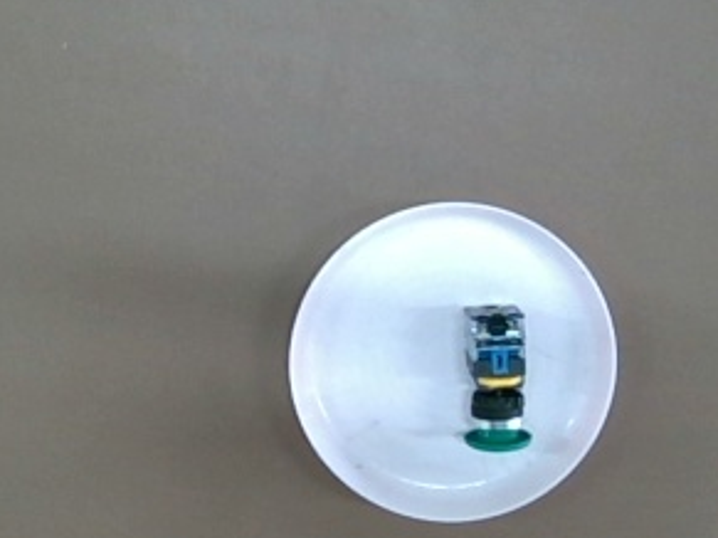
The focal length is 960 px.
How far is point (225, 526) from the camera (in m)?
0.57
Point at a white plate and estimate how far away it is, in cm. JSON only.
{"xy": [376, 368], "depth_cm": 55.4}
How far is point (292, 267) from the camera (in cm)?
55.4
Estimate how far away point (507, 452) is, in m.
0.56
